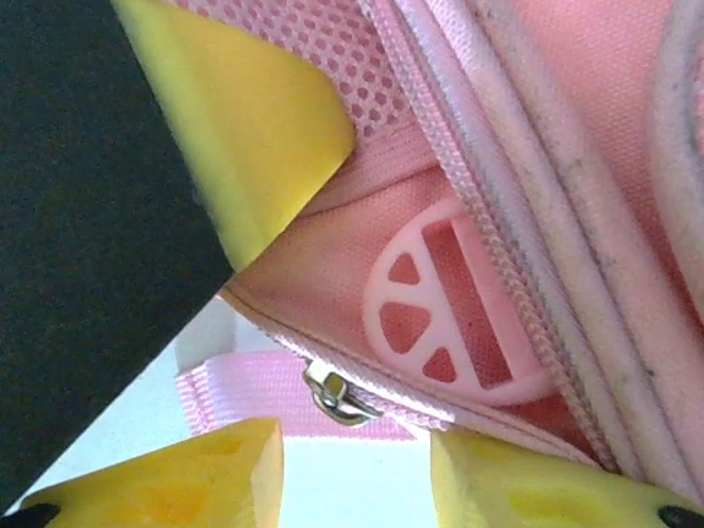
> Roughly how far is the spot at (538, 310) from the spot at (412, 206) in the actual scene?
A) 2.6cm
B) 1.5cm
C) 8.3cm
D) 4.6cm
A)
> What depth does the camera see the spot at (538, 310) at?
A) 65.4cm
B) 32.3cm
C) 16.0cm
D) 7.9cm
D)
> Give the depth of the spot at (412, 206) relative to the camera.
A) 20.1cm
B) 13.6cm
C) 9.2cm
C)
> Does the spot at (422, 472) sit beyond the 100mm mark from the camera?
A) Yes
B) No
A)
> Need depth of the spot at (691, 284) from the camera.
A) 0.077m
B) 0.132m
A)
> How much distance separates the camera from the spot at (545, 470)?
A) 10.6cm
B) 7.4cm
B)
